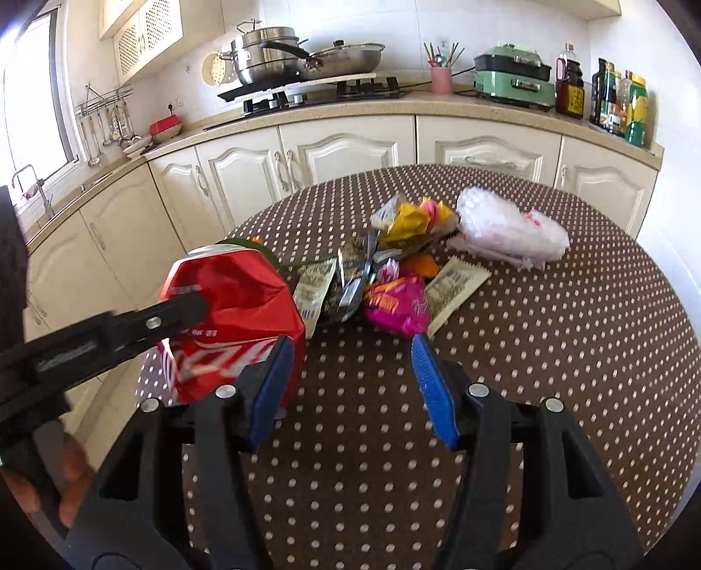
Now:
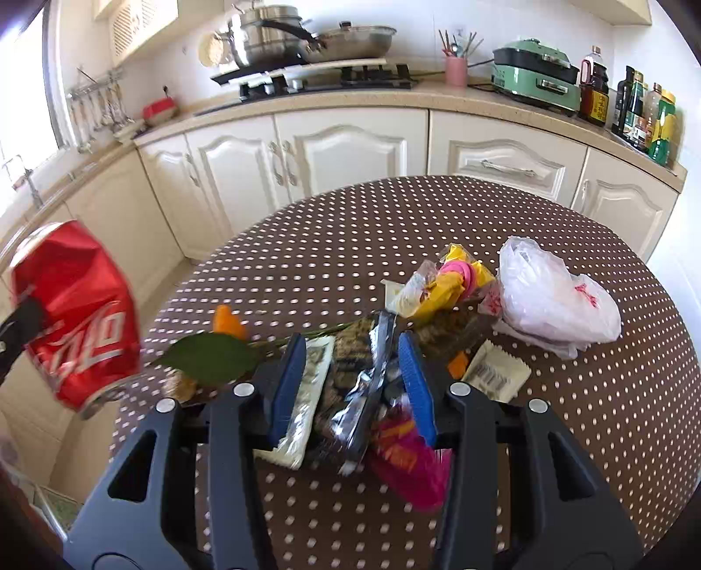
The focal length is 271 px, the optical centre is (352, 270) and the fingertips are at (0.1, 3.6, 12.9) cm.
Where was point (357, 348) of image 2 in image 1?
[354, 252]
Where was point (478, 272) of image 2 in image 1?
[440, 208]
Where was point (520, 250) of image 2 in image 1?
[474, 192]
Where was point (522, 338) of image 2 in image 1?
[481, 252]
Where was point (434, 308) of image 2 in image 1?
[409, 230]
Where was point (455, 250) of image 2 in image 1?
[425, 200]
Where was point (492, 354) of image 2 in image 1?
[458, 265]
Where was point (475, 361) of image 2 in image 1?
[445, 269]
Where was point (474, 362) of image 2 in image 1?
[444, 270]
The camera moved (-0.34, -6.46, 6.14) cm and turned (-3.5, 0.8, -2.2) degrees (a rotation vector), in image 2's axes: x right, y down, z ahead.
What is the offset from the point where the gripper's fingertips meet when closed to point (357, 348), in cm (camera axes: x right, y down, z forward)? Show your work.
Match in image 1: (354, 252)
Lens distortion: small
With the camera's turn undone = (354, 252) rotated by (3.5, -0.8, 2.2) degrees = (351, 235)
Parallax in y = 235 − 348 = -113 px
Pixels from centre = 235 − 270 = -35 px
Depth = (focal length × move down − pixels from centre × move ahead) / parallax = (271 × (-6.46) − (-35) × 6.14) / (-113) = (-1750.66 − (-214.9)) / (-113) = -1535.76 / (-113) = 13.6 cm
Right of the camera = (x − centre x) × depth / focal length = (357 − 352) × 13.6 / 271 = 0.3 cm
Down from the camera = (y − centre y) × depth / focal length = (348 − 270) × 13.6 / 271 = 3.9 cm
Offset = (right, down, depth) − fingertips = (0.3, 3.9, 13.6) − (0.1, 3.6, 12.9) = (0.2, 0.3, 0.7) cm
Between the fingers? maybe
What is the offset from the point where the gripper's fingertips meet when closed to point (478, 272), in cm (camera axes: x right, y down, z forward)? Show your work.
Match in image 1: (440, 208)
Lens distortion: small
With the camera's turn undone = (440, 208) rotated by (3.5, -0.8, 2.2) degrees = (440, 194)
Parallax in y = 194 − 272 = -78 px
Pixels from centre = 194 − 270 = -76 px
Depth = (focal length × move down − pixels from centre × move ahead) / parallax = (271 × (-6.46) − (-76) × 6.14) / (-78) = (-1750.66 − (-466.64)) / (-78) = -1284.02 / (-78) = 16.5 cm
Right of the camera ≈ 8.2 cm
Down from the camera ≈ 0.2 cm
Offset = (right, down, depth) − fingertips = (8.2, 0.2, 16.5) − (0.1, 3.6, 12.9) = (8.1, -3.4, 3.6) cm
Between the fingers? no
